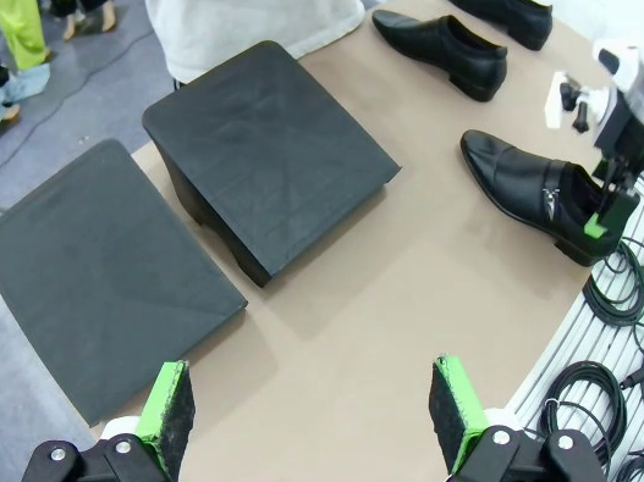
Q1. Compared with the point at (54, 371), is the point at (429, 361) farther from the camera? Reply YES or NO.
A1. YES

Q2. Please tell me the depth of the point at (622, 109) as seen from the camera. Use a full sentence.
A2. The distance from the camera to the point at (622, 109) is 34.1 centimetres.

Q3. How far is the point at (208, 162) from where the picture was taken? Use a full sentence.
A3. The point at (208, 162) has a depth from the camera of 48.1 centimetres.

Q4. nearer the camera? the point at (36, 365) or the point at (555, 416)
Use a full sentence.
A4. Comparing the point at (36, 365) with the point at (555, 416), the nearer to the camera is the point at (555, 416).

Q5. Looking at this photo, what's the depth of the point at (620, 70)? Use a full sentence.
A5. The distance from the camera to the point at (620, 70) is 33.1 centimetres.

